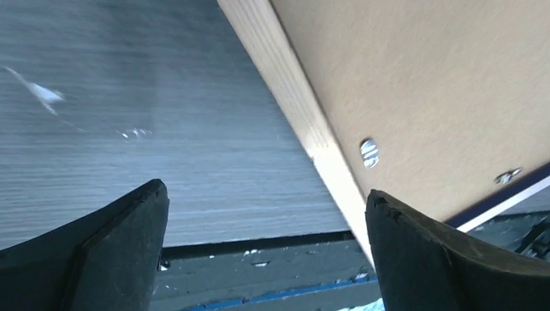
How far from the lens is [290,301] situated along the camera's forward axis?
1.009ft

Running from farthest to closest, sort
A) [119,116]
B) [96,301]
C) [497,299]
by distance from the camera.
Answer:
[119,116], [96,301], [497,299]

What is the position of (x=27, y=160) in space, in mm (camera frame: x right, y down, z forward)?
(-105, 2, 155)

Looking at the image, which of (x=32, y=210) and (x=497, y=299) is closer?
(x=497, y=299)

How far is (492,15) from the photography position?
0.181 m

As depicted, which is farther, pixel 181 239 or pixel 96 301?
pixel 181 239

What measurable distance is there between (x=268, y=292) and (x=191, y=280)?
0.070 metres

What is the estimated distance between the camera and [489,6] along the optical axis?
176 millimetres

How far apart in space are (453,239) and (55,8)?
14.1cm

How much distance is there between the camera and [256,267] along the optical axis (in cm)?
26.4

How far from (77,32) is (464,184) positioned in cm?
27.1

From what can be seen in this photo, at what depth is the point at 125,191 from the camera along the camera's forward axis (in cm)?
18.3

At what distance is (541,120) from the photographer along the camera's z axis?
10.15 inches

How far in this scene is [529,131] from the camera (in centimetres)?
26.1

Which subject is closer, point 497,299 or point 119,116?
point 497,299

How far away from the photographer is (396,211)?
11.3 centimetres

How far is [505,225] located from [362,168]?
21.9 centimetres

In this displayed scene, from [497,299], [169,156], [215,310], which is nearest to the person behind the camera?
[497,299]

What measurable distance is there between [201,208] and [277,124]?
0.066 meters

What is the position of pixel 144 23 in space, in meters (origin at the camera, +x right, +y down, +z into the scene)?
(-0.049, -0.049, 0.136)

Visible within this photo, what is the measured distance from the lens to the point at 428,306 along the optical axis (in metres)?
0.089

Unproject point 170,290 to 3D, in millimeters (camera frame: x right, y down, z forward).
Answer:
(-70, 90, 247)

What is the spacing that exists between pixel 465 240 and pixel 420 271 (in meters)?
0.014
